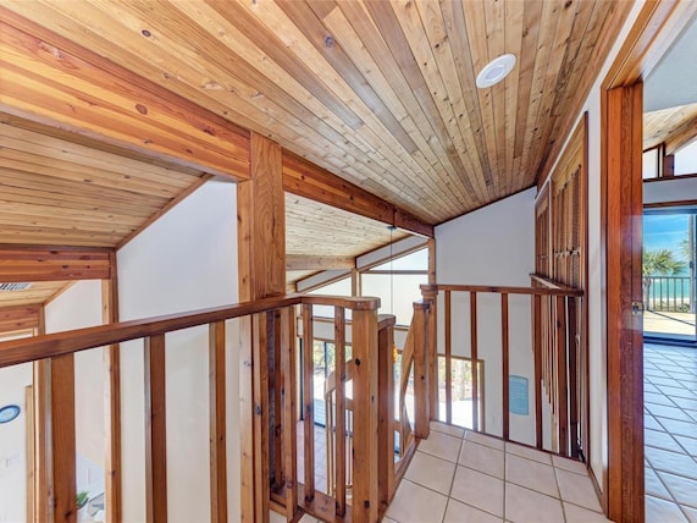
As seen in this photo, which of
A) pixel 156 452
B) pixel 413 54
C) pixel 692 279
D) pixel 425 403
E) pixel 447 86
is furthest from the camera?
pixel 692 279

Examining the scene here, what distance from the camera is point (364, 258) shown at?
6.19 meters

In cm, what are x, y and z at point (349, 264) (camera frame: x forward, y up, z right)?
(614, -6, 5)

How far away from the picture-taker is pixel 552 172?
9.23ft

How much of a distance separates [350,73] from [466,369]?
210 inches

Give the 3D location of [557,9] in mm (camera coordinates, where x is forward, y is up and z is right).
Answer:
(1172, 1029, 856)

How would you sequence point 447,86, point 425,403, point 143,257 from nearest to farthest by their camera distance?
point 447,86, point 425,403, point 143,257

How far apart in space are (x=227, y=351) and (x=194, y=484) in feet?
3.30

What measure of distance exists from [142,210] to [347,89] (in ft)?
5.79

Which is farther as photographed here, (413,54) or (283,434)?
(283,434)

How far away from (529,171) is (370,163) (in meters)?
2.51

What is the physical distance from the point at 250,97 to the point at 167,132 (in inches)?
15.0

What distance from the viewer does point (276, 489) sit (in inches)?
63.6

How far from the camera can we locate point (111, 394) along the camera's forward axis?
2.48 m

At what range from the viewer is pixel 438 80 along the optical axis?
1449 mm

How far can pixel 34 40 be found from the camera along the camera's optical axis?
3.12 ft

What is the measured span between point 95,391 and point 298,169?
2.75 m

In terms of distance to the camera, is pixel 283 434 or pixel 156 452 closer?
pixel 156 452

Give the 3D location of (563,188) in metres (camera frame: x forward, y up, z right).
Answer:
(2.31, 0.58, 1.74)

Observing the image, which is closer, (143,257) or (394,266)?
(143,257)

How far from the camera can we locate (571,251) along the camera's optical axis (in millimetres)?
1976

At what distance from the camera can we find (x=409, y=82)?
1419mm

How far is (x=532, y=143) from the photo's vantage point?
2627 millimetres
